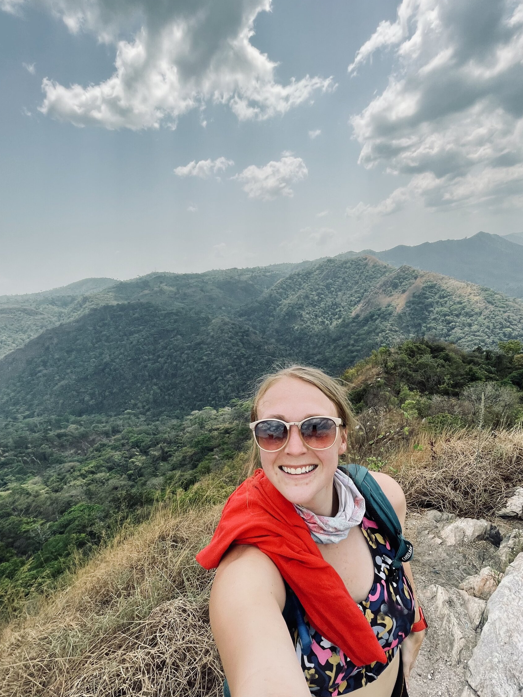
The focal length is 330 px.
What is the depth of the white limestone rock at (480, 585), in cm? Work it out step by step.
Edge pixels: (467, 576), (494, 591)
Actual span ≈ 22.1 cm
Apparent span = √((494 - 467)² + (591 - 576)²) = 31 px
Distance from the camera = focal length · actual span / apparent span = 330 · 22.1 / 31 = 235.3 cm
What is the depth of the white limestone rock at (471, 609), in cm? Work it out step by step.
Edge pixels: (460, 589), (475, 629)
Actual span ≈ 28.3 cm
Apparent span = √((475 - 460)² + (629 - 589)²) = 43 px
Distance from the camera = focal length · actual span / apparent span = 330 · 28.3 / 43 = 217.2 cm
